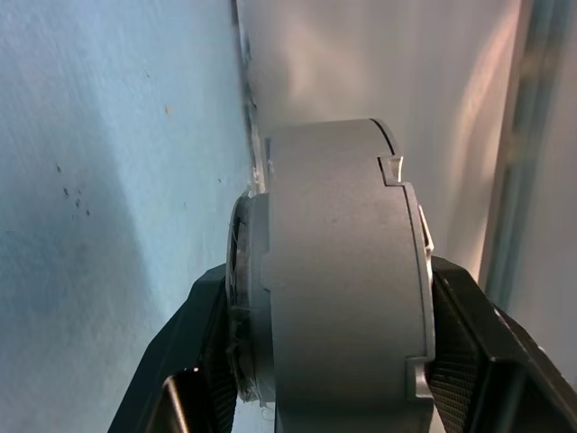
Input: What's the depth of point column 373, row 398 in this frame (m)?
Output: Point column 373, row 398 sits about 0.067 metres away.
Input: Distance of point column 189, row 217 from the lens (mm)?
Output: Its depth is about 261 millimetres.
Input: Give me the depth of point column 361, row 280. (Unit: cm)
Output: 6.8 centimetres, roughly.
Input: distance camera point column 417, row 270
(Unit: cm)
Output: About 6.9 centimetres.
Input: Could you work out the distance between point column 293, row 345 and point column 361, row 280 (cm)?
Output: It's about 1.8 centimetres.
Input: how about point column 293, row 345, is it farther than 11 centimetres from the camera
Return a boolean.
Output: False
